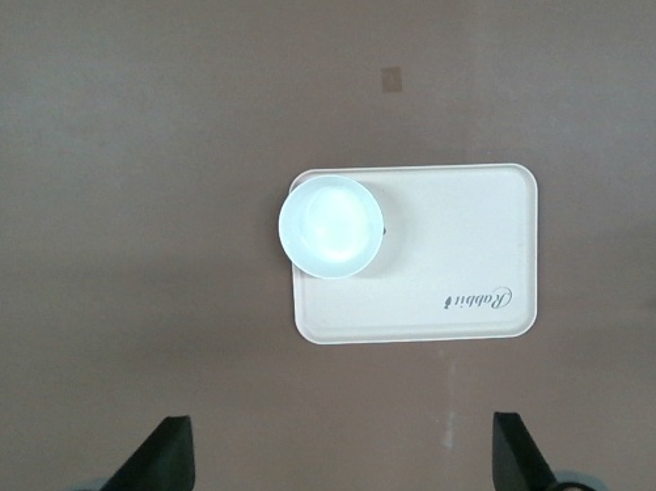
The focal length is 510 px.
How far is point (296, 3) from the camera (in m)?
0.602
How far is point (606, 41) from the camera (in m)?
0.614
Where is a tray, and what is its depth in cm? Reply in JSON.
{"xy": [466, 265], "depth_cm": 64.0}
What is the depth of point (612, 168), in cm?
63.1
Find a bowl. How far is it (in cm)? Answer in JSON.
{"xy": [333, 223], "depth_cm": 61.4}
